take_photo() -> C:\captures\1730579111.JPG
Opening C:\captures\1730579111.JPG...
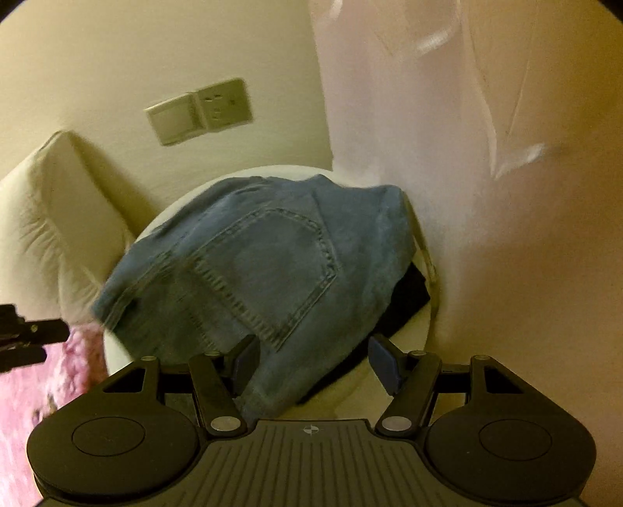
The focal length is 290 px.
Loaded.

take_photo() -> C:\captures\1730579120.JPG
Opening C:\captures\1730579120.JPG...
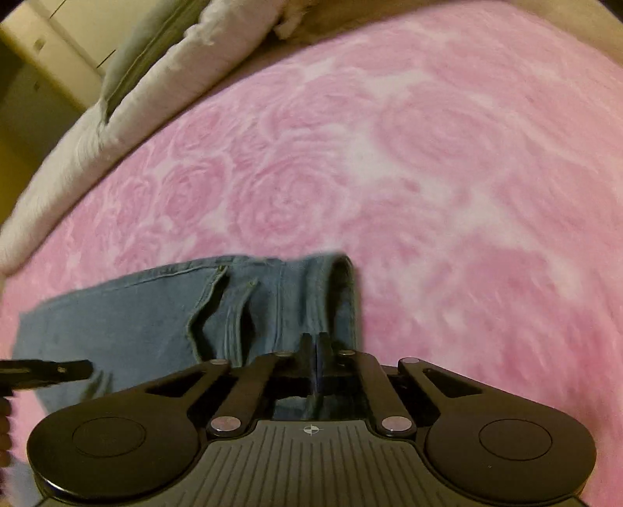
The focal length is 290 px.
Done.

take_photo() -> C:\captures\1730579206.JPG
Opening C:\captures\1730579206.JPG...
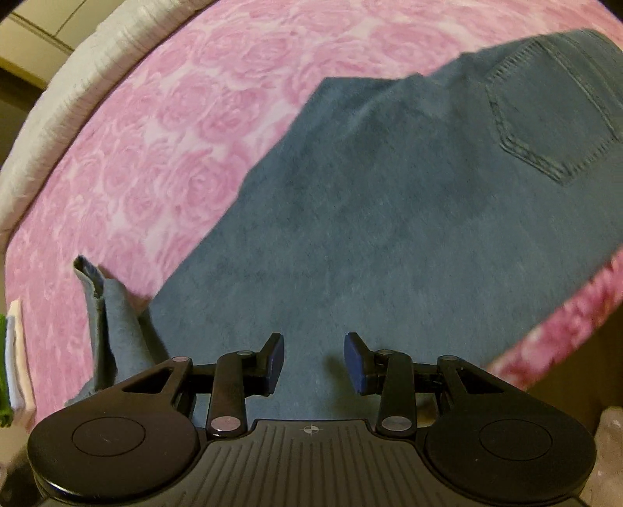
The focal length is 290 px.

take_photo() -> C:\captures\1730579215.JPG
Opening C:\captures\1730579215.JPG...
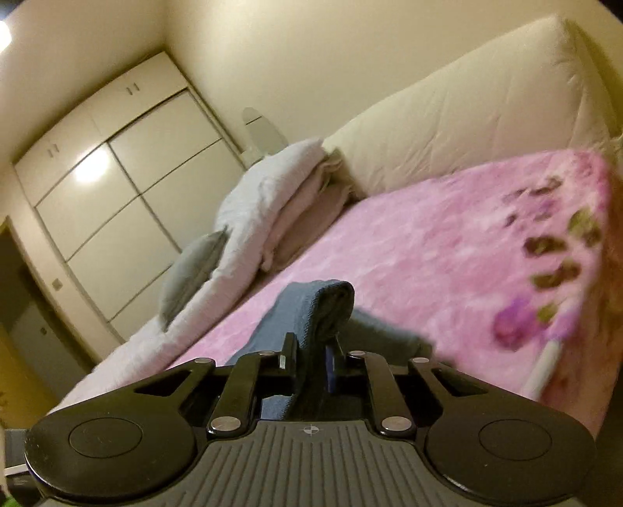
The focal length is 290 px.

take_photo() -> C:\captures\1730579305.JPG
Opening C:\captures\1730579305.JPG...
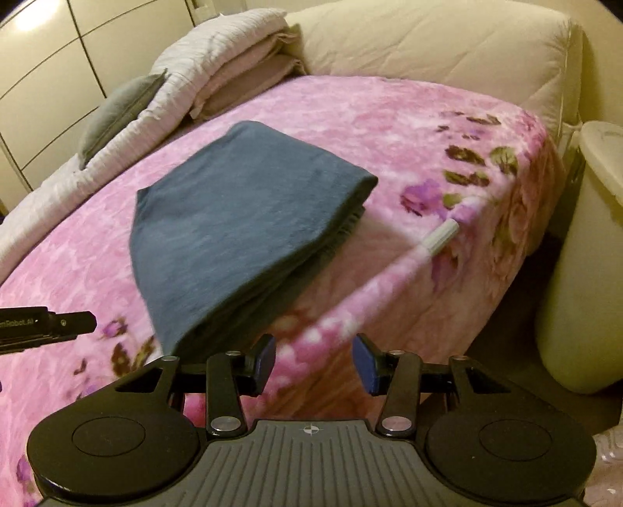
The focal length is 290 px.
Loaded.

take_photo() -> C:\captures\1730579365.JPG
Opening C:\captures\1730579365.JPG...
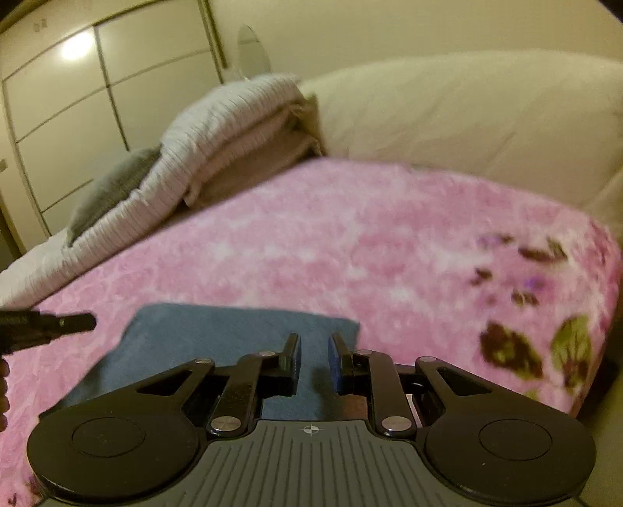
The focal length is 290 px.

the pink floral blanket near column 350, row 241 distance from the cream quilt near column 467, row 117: 32.9 cm
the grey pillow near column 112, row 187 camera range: 68.6 cm
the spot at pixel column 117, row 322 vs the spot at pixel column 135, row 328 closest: the spot at pixel column 135, row 328
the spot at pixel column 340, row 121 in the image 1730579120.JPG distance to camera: 27.6 cm
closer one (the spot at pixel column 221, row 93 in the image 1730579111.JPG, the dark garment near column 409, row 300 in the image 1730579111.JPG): the dark garment near column 409, row 300 in the image 1730579111.JPG
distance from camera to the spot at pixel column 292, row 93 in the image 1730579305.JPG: 75.9 cm
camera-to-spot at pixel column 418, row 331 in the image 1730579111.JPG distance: 33.2 cm
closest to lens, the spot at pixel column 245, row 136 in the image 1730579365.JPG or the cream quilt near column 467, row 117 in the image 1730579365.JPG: the cream quilt near column 467, row 117 in the image 1730579365.JPG
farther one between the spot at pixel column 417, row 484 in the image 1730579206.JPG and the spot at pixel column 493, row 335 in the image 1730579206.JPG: the spot at pixel column 493, row 335 in the image 1730579206.JPG
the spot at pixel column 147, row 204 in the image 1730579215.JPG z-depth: 195.9 cm
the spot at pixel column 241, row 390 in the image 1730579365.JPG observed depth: 7.1 cm
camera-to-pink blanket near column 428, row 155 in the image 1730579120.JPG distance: 21.7 cm
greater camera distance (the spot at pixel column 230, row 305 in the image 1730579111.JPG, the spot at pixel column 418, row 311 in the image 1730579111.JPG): the spot at pixel column 418, row 311 in the image 1730579111.JPG
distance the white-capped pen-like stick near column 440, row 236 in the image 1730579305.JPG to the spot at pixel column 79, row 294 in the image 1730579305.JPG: 52.0 cm
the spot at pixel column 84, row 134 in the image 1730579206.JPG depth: 45.5 cm
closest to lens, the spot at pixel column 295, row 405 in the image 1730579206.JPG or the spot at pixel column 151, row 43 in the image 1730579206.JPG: the spot at pixel column 295, row 405 in the image 1730579206.JPG
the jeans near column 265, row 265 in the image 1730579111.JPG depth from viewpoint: 30.3 cm
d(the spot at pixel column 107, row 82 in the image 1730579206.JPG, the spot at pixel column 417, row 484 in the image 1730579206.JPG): 81.9 cm
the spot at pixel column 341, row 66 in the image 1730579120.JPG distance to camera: 32.5 cm
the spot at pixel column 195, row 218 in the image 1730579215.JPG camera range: 212.4 cm
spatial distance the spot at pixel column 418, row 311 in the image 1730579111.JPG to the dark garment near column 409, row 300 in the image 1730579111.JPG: 1.9 cm
